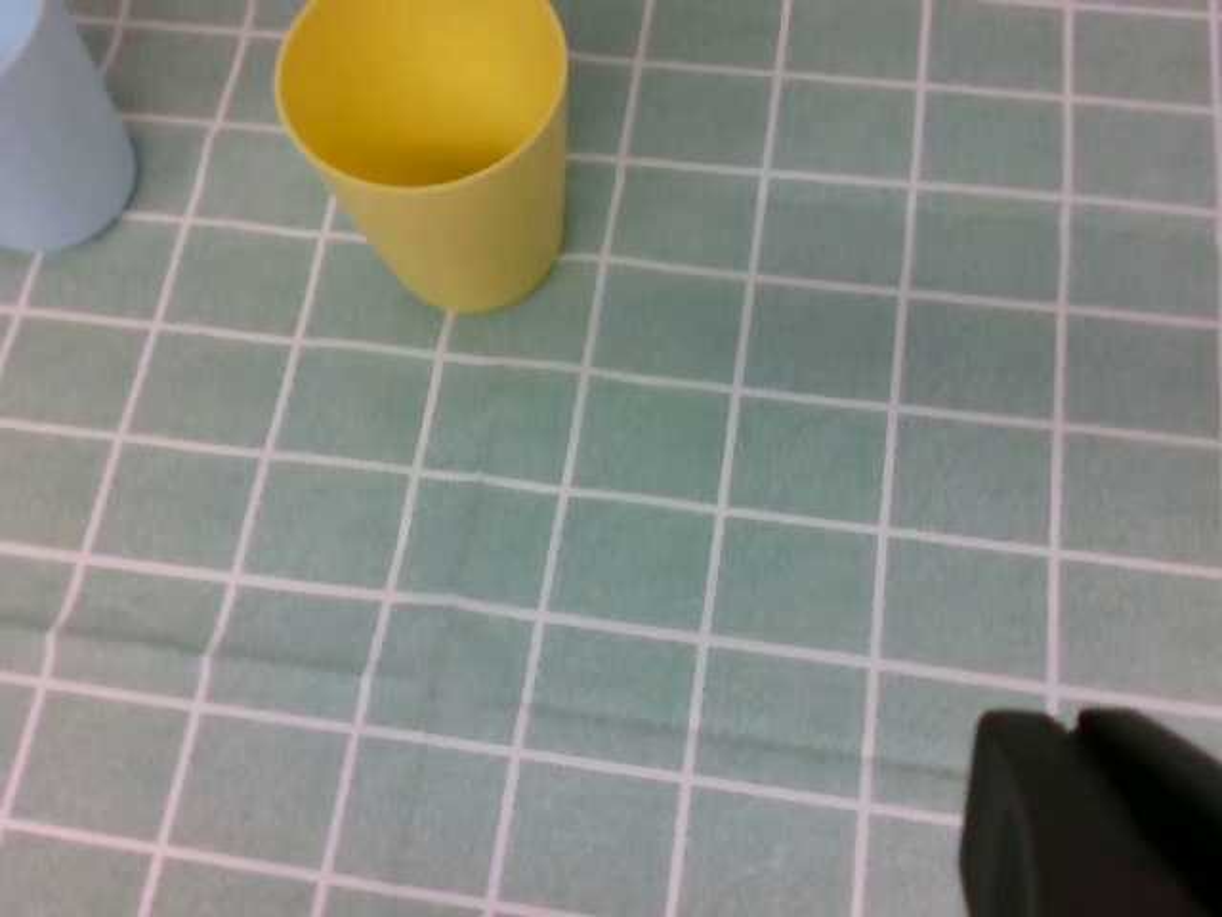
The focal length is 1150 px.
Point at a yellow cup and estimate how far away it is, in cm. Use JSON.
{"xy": [430, 153], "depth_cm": 38.4}
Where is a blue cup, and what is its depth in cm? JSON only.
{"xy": [50, 134], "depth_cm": 34.3}
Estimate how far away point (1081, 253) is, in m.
0.38
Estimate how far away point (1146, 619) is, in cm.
33.7
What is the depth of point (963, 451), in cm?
35.7
